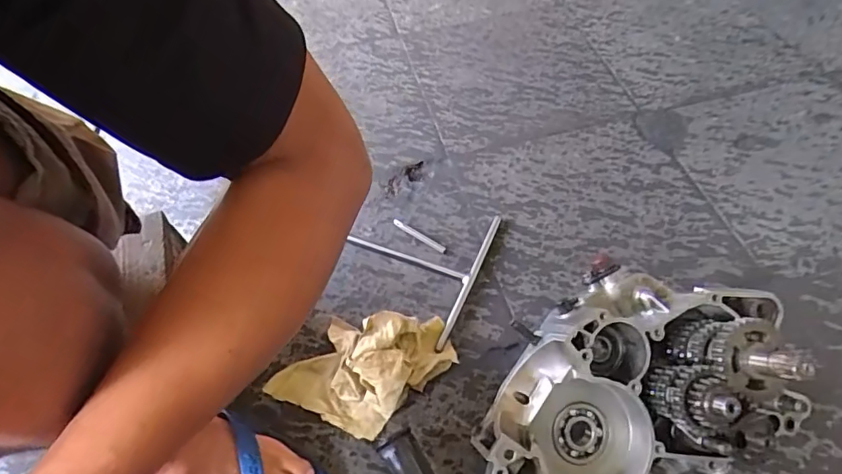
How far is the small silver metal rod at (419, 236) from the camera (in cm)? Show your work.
Endpoints: (392, 221), (446, 252)
True span ≈ 7.7 cm
Span in the image = √((446 - 392)² + (252 - 221)²) = 62 px
Focal length ≈ 530 px
Distance = focal length · true span / span in the image = 530 · 7.7 / 62 = 65.8 cm
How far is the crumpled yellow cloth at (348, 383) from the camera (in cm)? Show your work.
Endpoints: (323, 421), (438, 316)
True span ≈ 15.9 cm
Span in the image = √((438 - 323)² + (421 - 316)²) = 156 px
Distance = focal length · true span / span in the image = 530 · 15.9 / 156 = 54.0 cm
